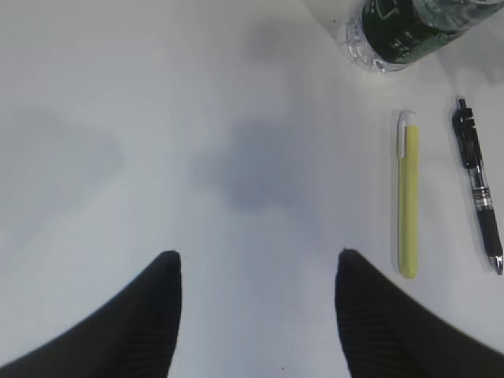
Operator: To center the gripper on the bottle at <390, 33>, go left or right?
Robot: Right
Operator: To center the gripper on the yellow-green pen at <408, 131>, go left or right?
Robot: Right
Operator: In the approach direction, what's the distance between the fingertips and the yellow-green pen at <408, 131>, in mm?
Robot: 197 mm
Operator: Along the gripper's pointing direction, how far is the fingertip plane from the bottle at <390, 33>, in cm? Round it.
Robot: 18 cm
